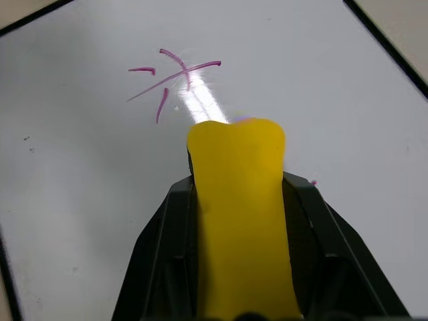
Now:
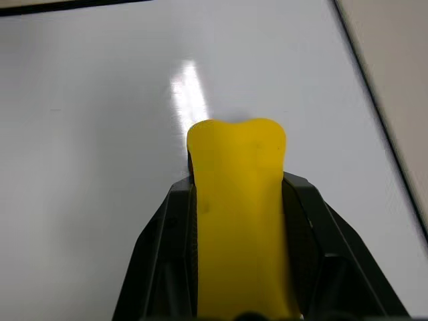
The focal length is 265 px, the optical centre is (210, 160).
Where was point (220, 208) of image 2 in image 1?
moved
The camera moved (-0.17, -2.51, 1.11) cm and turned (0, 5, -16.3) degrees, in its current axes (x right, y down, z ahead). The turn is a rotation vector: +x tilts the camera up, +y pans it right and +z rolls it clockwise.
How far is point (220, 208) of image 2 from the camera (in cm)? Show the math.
Match in image 1: it moved, so can't triangulate
Estimated depth ≈ 8.3 cm
